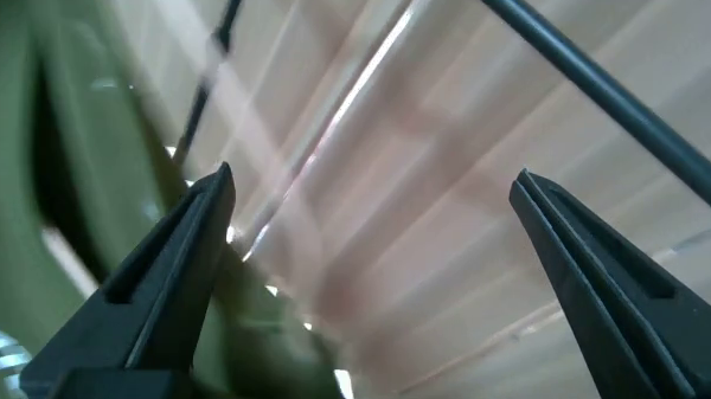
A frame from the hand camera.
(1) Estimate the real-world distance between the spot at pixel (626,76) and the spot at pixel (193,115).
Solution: Around 37 inches.
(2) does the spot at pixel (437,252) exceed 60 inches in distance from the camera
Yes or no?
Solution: No.
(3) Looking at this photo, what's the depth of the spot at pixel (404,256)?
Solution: Around 33 inches.
